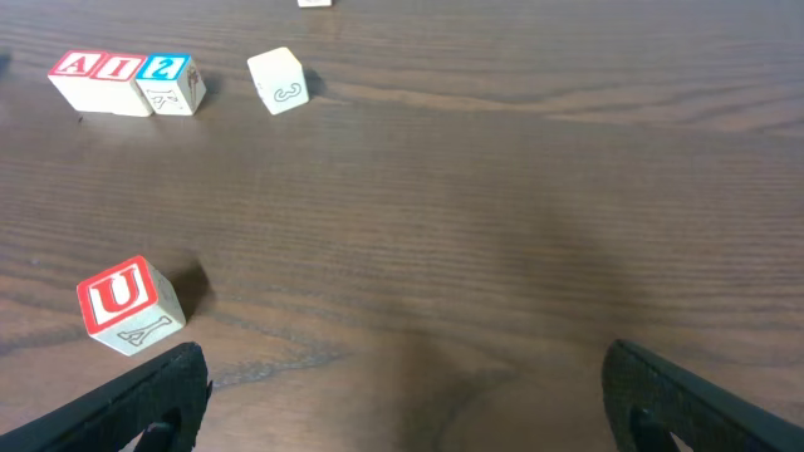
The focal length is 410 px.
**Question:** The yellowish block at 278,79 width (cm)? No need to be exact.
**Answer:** 3 centimetres

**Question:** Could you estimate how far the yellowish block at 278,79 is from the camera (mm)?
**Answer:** 276 millimetres

